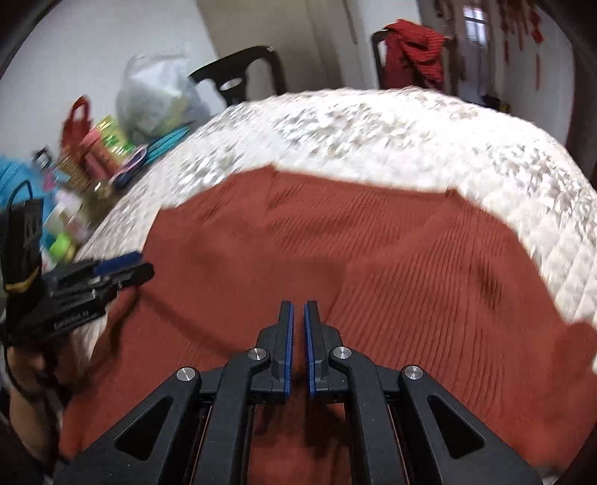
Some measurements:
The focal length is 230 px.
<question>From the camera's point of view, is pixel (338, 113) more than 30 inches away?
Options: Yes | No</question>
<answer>No</answer>
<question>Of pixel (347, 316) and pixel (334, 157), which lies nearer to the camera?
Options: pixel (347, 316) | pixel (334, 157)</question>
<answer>pixel (347, 316)</answer>
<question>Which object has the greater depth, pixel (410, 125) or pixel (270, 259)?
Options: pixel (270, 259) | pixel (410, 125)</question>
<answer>pixel (410, 125)</answer>
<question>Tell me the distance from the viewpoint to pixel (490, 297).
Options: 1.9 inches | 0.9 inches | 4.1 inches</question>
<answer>4.1 inches</answer>
